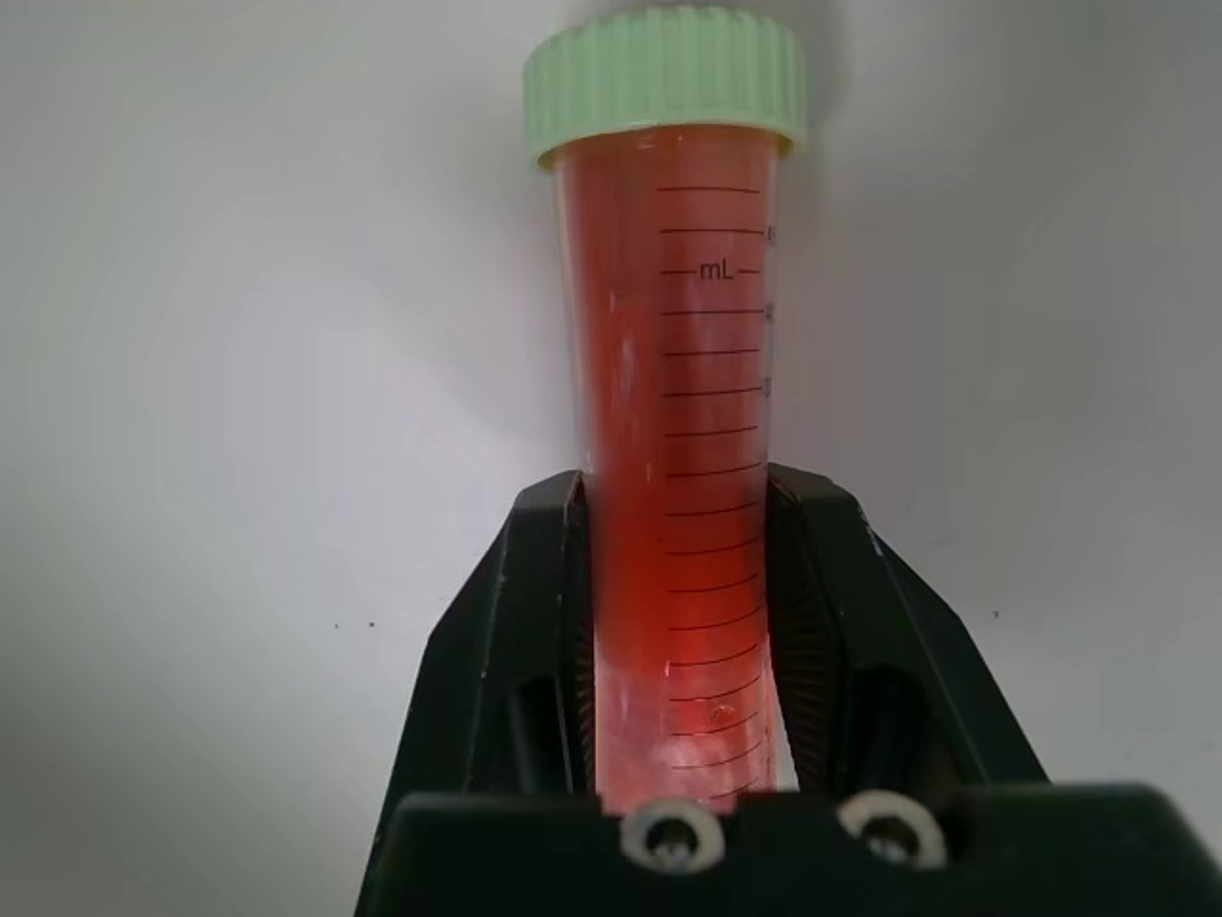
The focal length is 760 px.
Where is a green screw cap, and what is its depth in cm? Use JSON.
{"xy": [655, 65], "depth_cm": 7.2}
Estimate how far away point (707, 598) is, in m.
0.089
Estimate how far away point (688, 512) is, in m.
0.085
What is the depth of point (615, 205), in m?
0.078
